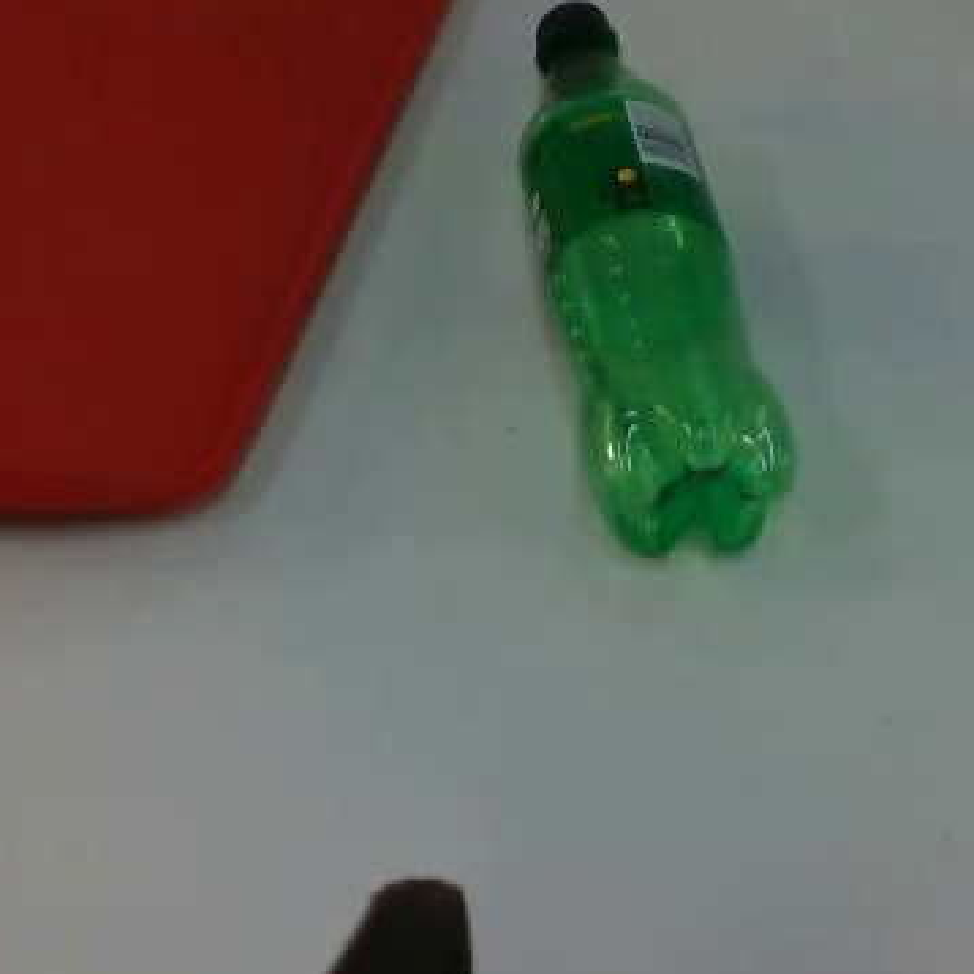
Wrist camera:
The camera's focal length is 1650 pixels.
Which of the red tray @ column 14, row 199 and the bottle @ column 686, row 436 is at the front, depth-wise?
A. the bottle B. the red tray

A

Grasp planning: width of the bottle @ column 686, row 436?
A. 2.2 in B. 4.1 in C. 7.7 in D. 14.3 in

A

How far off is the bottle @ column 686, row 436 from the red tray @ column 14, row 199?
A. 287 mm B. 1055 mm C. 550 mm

A

